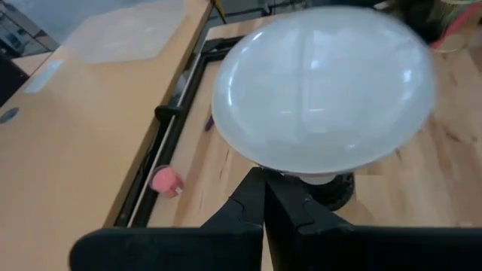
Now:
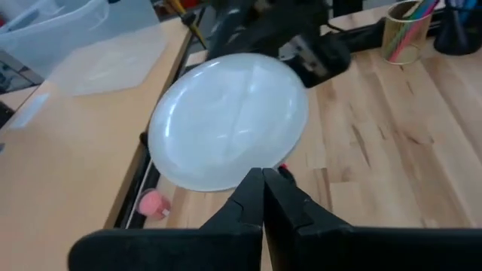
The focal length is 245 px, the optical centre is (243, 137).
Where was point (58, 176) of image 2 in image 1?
[70, 145]
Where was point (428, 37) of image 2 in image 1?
[478, 24]
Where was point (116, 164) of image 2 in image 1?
[129, 137]
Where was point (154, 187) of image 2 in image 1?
[168, 163]
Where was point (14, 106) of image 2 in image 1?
[29, 71]
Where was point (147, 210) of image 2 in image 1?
[160, 186]
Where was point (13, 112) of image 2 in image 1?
[27, 77]
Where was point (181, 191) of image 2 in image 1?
[196, 169]
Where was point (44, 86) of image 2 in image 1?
[58, 53]
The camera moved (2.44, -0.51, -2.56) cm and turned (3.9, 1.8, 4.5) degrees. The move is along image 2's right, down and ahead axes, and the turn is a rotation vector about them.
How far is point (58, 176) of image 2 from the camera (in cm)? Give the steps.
In image 1: (70, 145)
Lens distortion: small
Corrected for the turn = (70, 145) rotated by (-3.9, -1.8, -4.5) degrees = (59, 176)
Shift in x = 59 - 58 = 1 px, too small to triangulate
Estimated depth ≈ 64.4 cm
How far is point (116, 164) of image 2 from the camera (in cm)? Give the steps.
In image 1: (129, 137)
Lens distortion: small
Corrected for the turn = (129, 137) rotated by (-3.9, -1.8, -4.5) degrees = (120, 163)
Shift in x = 120 - 116 = 4 px, too small to triangulate
Estimated depth ≈ 59.8 cm
